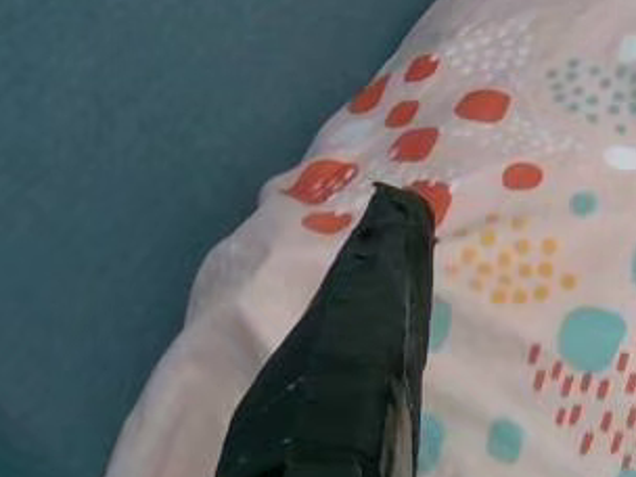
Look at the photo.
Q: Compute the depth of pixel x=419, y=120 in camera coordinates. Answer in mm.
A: 461 mm
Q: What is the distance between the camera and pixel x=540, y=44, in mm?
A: 472 mm
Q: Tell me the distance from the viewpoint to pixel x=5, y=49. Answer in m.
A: 0.352 m
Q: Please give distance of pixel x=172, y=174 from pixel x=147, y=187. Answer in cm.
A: 1.6 cm
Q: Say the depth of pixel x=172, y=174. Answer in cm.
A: 43.9 cm
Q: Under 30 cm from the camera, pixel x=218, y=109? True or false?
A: False
